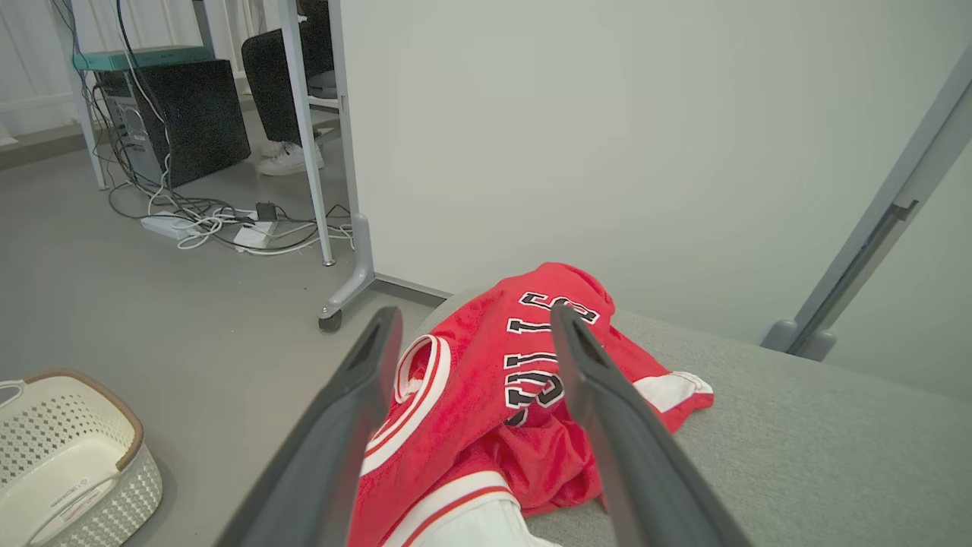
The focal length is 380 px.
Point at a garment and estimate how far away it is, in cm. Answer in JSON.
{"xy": [477, 443], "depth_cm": 21.9}
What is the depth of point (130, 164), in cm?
138.9
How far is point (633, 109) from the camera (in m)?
0.61
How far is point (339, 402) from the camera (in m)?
0.07
